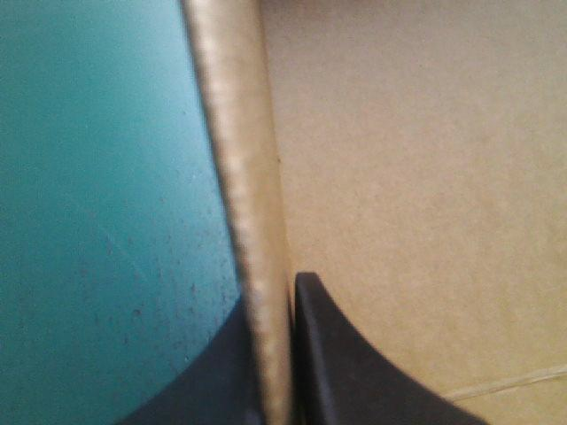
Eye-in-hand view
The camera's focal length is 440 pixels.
- Which of the spot at pixel <153, 143> and the spot at pixel <101, 353> is at the greater distance from the camera?
- the spot at pixel <153, 143>
- Along the viewing direction, how far away is the spot at pixel <210, 297>?
- 12.0 inches
- What distance is the spot at pixel <151, 159> from the camera at?
- 13.8 inches
